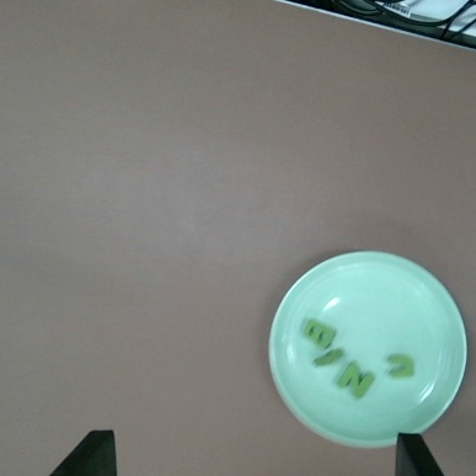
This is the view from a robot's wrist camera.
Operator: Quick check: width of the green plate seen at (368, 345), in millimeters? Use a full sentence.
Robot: The green plate seen at (368, 345) is approximately 200 mm in width.
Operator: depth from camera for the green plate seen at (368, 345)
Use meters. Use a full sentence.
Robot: The green plate seen at (368, 345) lies at roughly 0.509 m from the camera.
